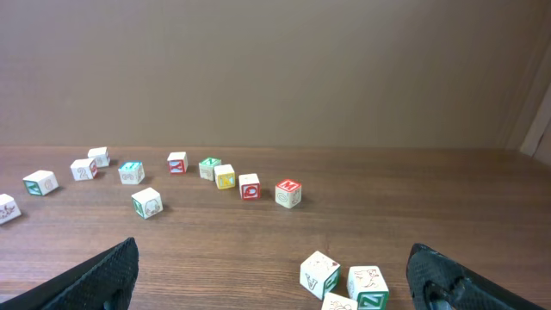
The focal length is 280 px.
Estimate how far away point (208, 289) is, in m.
0.301
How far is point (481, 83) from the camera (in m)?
0.573
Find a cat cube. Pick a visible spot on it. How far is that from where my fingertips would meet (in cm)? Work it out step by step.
Where the fingertips would meet: pixel (272, 256), depth ~ 9.5 cm
Cat cube: pixel (320, 268), depth ~ 28.9 cm
Forward = object depth - fingertip depth = 28.9 - 9.5 = 19.4 cm
Right of the fingertips ~ 5.0 cm
Down from the fingertips ~ 8.3 cm
Distance = sqrt(forward**2 + right**2 + down**2) = sqrt(19.4**2 + 5.0**2 + 8.3**2) = 21.7 cm
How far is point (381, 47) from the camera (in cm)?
54.8
